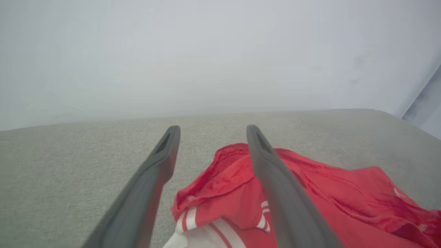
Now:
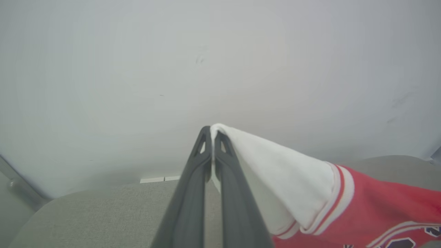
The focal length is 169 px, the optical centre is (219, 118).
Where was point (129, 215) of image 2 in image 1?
[58, 143]
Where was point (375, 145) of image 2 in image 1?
[327, 97]
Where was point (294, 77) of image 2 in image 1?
[242, 16]
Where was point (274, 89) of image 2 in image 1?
[224, 29]
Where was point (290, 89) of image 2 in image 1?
[240, 31]
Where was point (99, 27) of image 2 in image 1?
out of view
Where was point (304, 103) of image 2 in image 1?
[255, 47]
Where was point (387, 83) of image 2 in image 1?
[330, 28]
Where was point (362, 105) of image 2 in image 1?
[310, 52]
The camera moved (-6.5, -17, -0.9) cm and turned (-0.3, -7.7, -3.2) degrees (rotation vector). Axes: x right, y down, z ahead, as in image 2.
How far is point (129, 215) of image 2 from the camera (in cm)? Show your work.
In image 1: (58, 143)
Lens distortion: too large to triangulate
Estimated depth ≈ 33.3 cm
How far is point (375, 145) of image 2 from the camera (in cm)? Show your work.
In image 1: (327, 97)
Lens distortion: too large to triangulate
Estimated depth ≈ 63.5 cm
